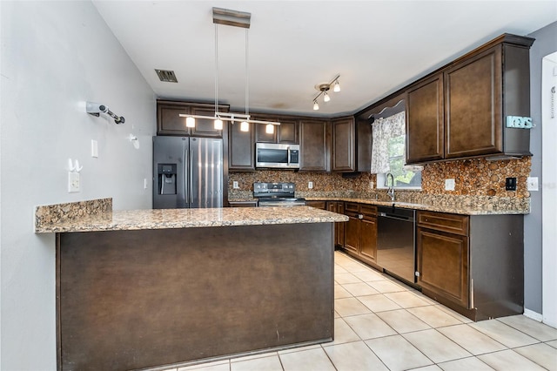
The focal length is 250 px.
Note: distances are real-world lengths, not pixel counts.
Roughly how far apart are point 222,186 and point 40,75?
2.41 meters

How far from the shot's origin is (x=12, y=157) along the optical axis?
110 cm

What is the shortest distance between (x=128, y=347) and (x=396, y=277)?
2871mm

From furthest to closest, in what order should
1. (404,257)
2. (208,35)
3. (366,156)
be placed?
(366,156)
(404,257)
(208,35)

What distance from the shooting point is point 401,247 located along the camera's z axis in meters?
2.92

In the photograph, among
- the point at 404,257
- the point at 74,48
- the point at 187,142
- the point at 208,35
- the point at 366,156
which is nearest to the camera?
the point at 74,48

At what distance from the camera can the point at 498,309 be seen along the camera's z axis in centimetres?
221

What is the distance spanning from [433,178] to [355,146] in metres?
1.49

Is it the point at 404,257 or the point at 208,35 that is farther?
the point at 404,257

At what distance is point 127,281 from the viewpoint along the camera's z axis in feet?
5.01

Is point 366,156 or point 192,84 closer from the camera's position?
point 192,84

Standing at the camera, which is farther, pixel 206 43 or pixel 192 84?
pixel 192 84

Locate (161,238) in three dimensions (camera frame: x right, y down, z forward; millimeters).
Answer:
(-727, 327, 1562)

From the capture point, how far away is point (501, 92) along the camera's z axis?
213cm

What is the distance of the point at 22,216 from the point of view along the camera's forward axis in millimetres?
1161

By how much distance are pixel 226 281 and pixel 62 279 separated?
3.08 ft

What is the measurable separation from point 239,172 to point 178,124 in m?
1.31

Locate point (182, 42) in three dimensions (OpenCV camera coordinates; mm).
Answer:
(-876, -1304, 2289)

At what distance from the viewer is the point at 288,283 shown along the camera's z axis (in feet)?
5.79

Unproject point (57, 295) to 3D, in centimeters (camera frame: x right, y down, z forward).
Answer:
(-127, 63, 145)

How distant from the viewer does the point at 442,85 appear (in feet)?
8.75

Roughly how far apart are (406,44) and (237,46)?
158cm

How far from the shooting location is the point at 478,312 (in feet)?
7.06
